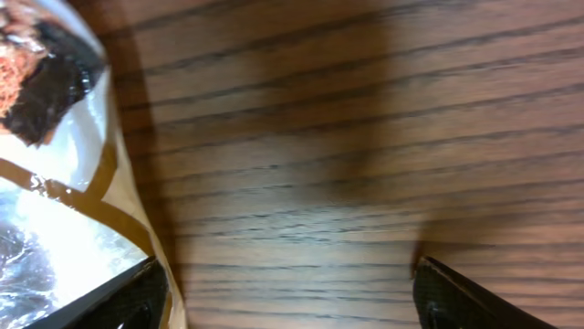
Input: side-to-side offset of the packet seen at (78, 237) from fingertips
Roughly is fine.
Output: left by 6 centimeters
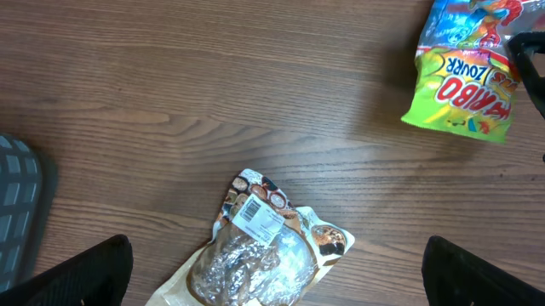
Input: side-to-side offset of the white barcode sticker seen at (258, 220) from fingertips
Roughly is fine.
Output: left by 2 centimeters
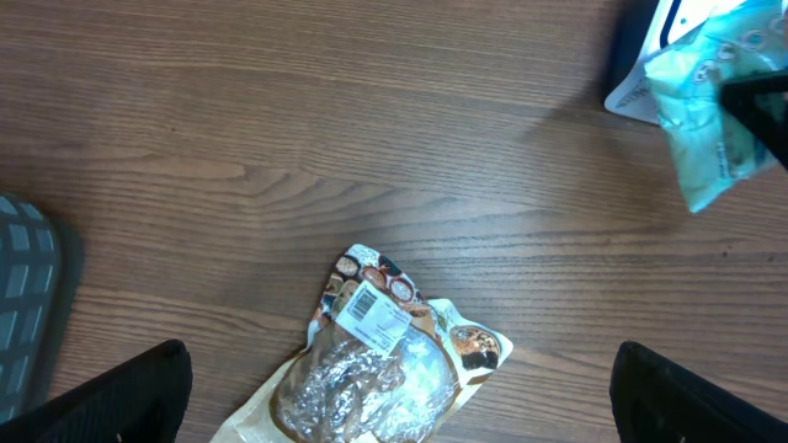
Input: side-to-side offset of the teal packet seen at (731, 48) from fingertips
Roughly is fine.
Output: right by 20 centimeters
